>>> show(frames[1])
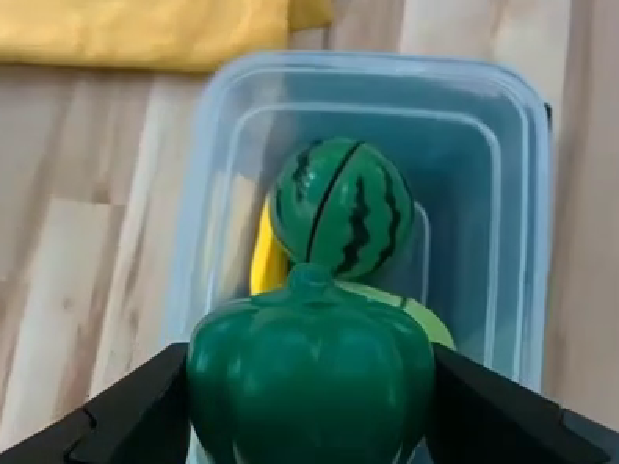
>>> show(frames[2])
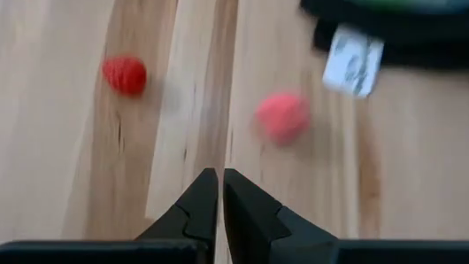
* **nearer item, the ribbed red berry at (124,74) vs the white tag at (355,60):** The ribbed red berry
